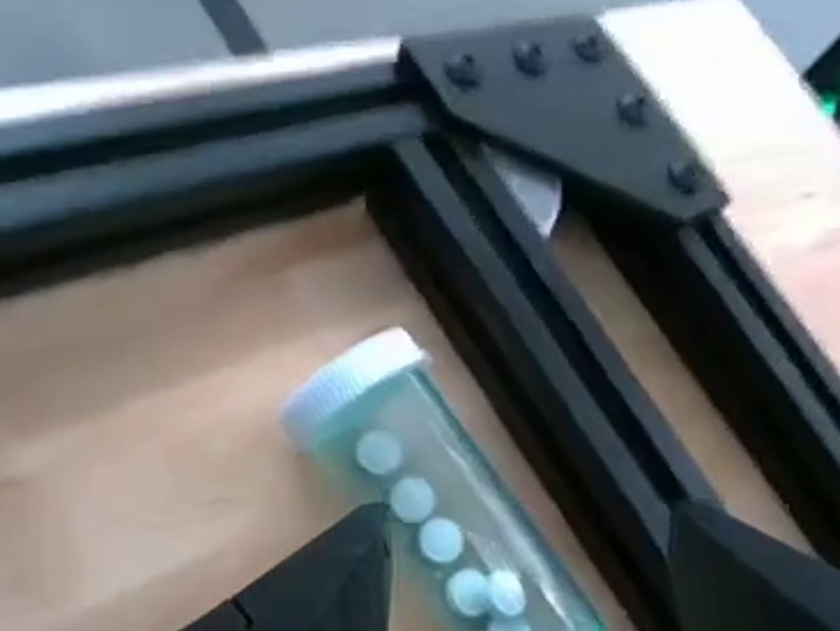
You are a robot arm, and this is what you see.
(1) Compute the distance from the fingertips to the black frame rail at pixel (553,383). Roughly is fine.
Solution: Roughly 4 cm.
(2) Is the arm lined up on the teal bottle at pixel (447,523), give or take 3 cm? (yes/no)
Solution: yes
